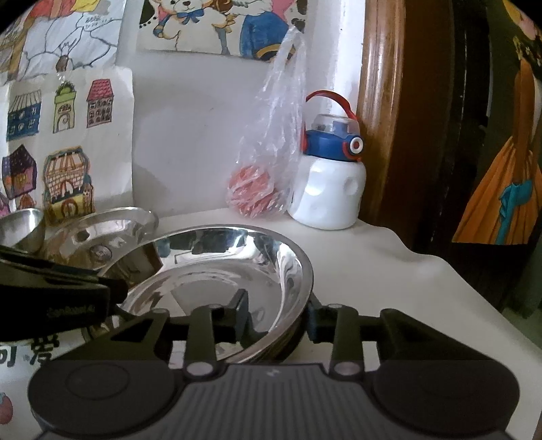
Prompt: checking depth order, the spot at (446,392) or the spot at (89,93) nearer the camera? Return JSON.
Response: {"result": "spot at (446,392)"}

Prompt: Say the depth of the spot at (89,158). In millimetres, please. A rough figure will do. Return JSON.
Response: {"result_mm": 254}

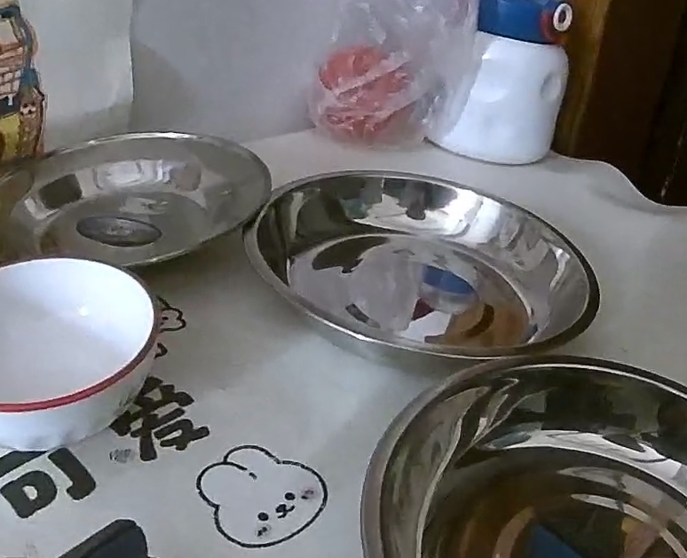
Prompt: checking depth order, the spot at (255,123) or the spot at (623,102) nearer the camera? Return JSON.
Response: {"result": "spot at (255,123)"}

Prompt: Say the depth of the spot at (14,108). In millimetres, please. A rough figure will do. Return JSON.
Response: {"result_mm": 335}

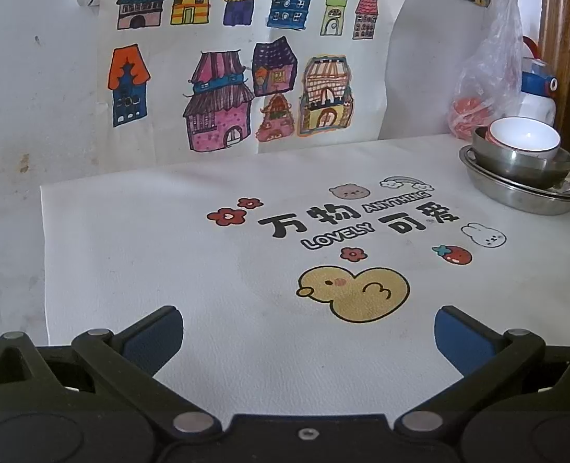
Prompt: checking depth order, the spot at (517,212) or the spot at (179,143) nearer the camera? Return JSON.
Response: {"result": "spot at (517,212)"}

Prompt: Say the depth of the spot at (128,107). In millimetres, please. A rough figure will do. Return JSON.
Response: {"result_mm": 362}

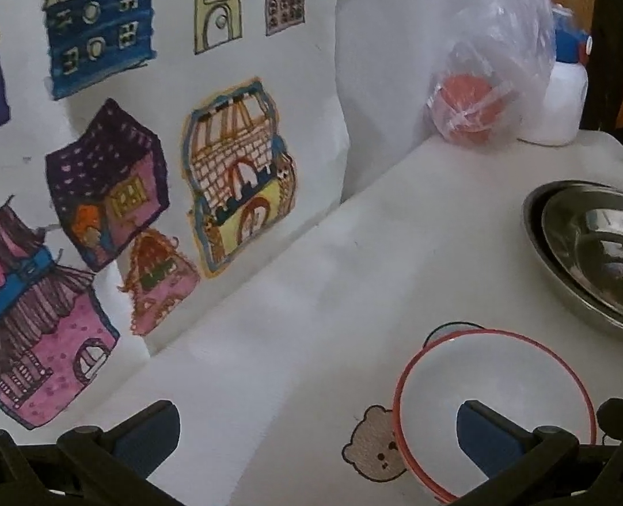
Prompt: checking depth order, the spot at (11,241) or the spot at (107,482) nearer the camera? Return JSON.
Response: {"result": "spot at (107,482)"}

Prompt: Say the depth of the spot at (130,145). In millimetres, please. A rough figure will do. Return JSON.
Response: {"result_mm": 181}

